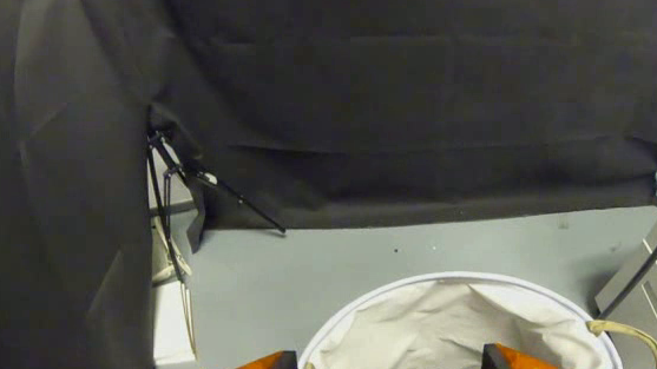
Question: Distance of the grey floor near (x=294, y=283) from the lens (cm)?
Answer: ~98.0 centimetres

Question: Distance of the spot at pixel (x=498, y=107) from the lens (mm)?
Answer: ~812 millimetres

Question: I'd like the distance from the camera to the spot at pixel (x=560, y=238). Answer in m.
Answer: ~0.983 metres

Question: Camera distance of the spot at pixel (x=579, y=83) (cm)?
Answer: ~71.6 centimetres

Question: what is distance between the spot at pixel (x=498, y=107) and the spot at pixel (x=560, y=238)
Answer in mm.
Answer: ~532 millimetres

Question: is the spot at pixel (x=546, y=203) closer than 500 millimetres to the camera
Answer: No

